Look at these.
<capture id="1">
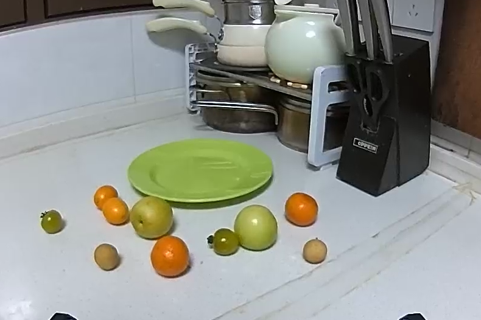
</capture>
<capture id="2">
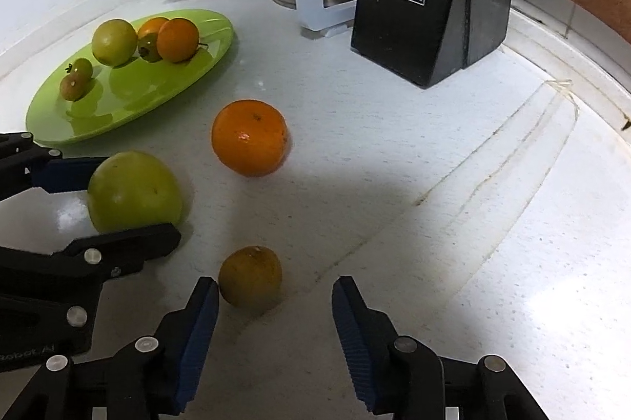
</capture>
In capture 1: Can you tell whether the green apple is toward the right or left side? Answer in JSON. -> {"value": "left"}
